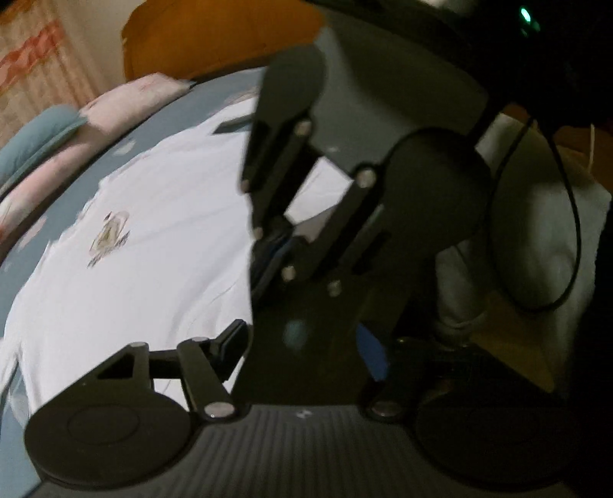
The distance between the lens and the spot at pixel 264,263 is 15.0 centimeters.
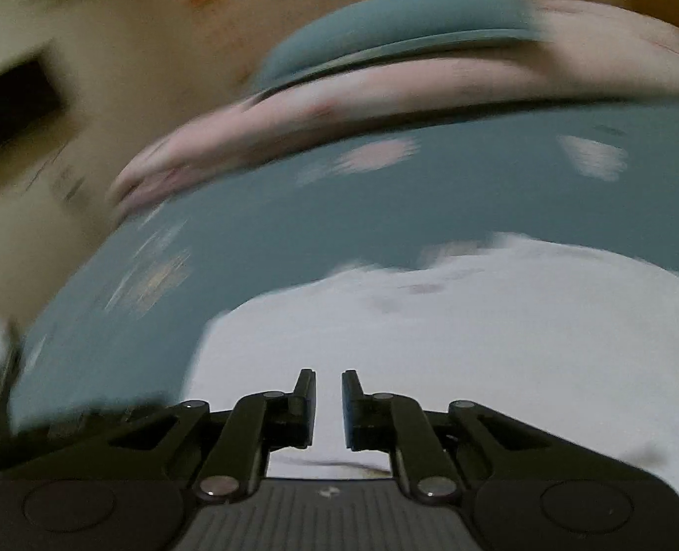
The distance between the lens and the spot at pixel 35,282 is 125.1 centimeters.
